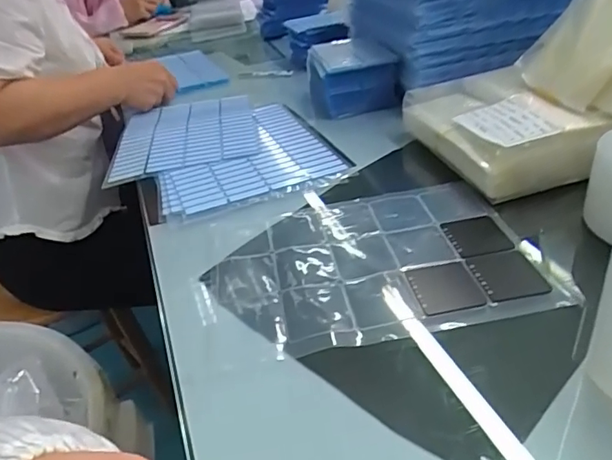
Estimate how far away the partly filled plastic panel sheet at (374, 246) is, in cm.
46.2
